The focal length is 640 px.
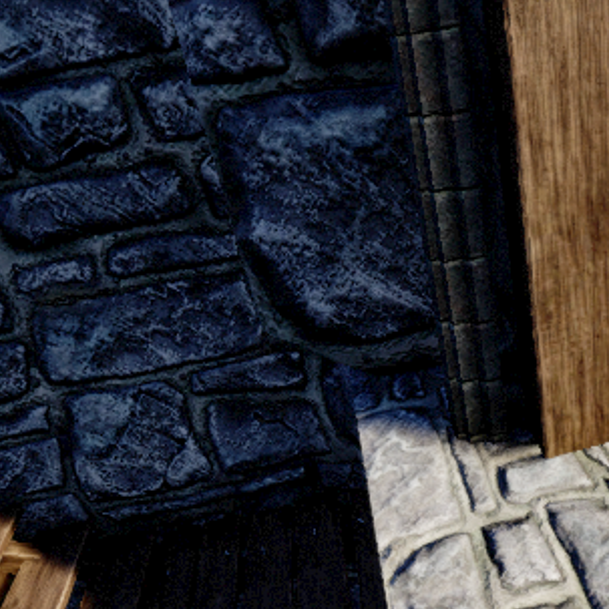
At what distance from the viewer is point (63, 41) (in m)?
3.22

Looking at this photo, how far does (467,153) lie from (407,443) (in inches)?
35.1

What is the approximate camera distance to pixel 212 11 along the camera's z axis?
170cm

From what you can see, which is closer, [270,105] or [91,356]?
[270,105]

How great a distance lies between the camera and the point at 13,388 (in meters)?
4.05

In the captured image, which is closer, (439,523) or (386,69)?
(439,523)

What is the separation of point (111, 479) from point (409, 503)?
3063 mm

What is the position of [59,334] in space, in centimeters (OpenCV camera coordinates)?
(-131, 14, 391)

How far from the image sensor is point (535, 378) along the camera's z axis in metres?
1.59

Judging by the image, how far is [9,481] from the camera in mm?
4334

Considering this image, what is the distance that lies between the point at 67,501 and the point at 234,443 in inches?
41.9

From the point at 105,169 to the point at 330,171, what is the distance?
197cm

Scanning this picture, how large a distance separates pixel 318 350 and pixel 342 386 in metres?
1.81

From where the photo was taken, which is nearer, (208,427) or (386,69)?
(386,69)

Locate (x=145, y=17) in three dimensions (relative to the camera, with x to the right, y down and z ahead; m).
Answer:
(-0.74, -1.40, 3.17)

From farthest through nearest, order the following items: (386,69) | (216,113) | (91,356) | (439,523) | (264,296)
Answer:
(91,356), (264,296), (216,113), (386,69), (439,523)

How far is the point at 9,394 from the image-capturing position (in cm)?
407

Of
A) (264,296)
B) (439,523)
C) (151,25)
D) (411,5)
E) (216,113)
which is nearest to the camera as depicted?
(411,5)

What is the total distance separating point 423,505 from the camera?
5.49 ft

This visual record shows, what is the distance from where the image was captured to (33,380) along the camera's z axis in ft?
13.2

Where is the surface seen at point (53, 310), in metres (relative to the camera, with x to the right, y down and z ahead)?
(-1.33, 0.01, 3.84)

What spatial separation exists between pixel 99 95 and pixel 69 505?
255cm

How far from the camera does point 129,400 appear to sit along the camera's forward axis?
4.11 meters
